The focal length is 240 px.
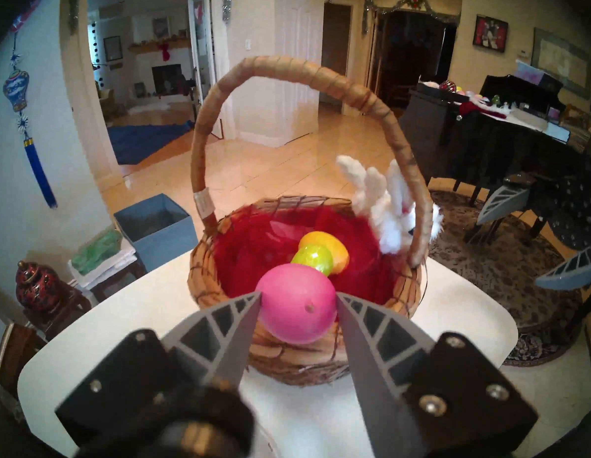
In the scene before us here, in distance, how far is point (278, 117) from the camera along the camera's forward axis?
9.700ft

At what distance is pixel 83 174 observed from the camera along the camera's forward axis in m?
1.025

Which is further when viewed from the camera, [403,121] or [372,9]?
[372,9]

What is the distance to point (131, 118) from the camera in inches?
166.62

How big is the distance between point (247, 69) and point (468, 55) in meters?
3.013

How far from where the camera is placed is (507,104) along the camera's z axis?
0.912m

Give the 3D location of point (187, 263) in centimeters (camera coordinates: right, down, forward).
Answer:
(-18.0, 5.8, 39.4)

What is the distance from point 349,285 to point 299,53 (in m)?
3.381

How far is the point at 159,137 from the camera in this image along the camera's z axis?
3.404 meters

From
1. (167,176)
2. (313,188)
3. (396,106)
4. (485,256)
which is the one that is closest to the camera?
(485,256)

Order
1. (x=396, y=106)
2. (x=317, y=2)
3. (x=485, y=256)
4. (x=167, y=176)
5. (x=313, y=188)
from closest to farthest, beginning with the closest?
(x=485, y=256)
(x=313, y=188)
(x=167, y=176)
(x=317, y=2)
(x=396, y=106)

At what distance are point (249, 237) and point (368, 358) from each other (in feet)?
0.735

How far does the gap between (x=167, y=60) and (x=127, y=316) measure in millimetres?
5686

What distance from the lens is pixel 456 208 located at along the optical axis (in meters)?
1.997

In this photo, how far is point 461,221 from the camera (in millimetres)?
1844

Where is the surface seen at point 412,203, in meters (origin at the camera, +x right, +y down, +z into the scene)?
(0.099, -0.022, 0.198)

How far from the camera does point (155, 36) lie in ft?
12.823

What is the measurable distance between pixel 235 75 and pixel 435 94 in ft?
4.020

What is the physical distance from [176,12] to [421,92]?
4.930 m

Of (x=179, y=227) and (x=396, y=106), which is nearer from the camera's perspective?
(x=179, y=227)

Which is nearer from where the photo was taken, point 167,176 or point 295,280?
point 295,280

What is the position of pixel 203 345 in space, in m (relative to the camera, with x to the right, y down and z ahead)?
(-0.036, 0.046, 0.090)

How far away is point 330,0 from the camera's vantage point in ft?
11.245
